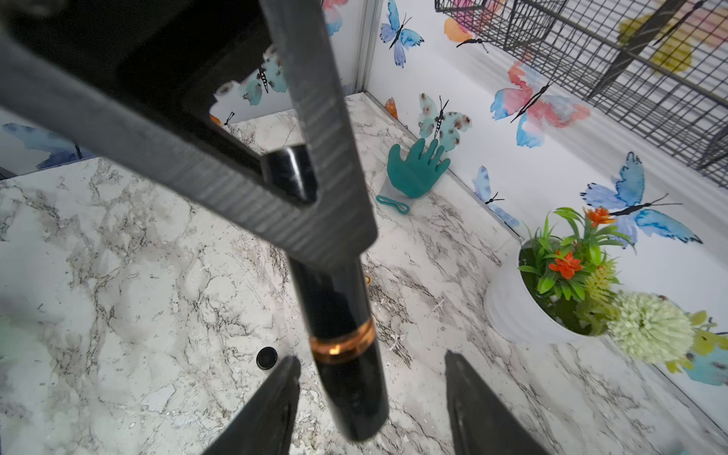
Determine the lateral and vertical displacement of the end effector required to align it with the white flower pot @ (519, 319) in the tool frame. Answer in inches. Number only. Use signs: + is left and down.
[-7.7, 6.2]
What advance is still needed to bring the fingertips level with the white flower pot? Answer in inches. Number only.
7.1
